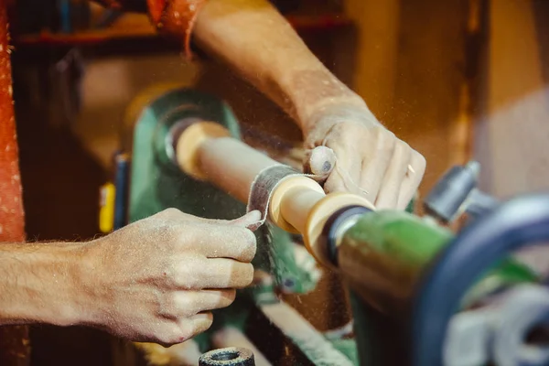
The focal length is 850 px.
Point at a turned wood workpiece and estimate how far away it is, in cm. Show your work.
Pixel: (247, 175)
Endpoints: (179, 136), (373, 208)
Apparent size = √((373 - 179)² + (208 - 136)²) = 207 px
True size ≈ 21.0 cm
Depth = focal length × true size / apparent size = 850 × 21.0 / 207 = 86.2 cm
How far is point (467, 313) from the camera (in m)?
0.507
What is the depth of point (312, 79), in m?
0.944
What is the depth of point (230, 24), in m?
1.057
